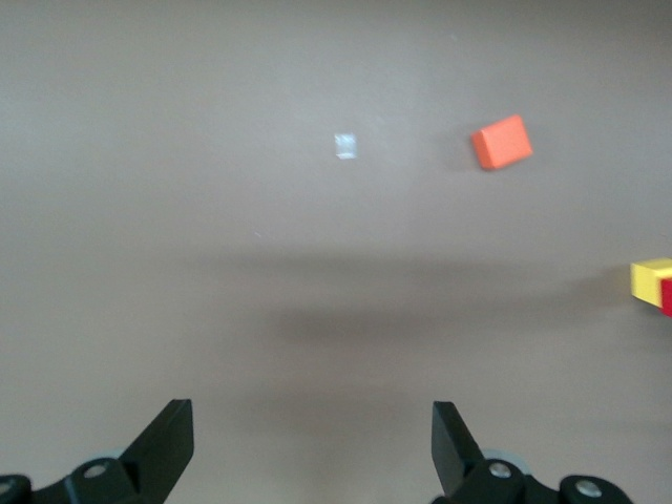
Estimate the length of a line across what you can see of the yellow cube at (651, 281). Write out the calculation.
True size ≈ 5.7 cm
Edges: (651, 260), (651, 302)
Size in the image = 302 - 260 = 42 px
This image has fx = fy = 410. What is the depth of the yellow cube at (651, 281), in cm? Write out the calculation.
Distance from the camera = focal length · true size / size in the image = 410 · 5.7 / 42 = 55.6 cm
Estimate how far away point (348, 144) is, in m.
0.54
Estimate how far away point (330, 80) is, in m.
0.52
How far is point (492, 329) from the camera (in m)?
0.59
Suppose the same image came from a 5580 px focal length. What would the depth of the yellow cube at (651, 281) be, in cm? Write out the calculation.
Distance from the camera = focal length · true size / size in the image = 5580 · 5.7 / 42 = 757.3 cm
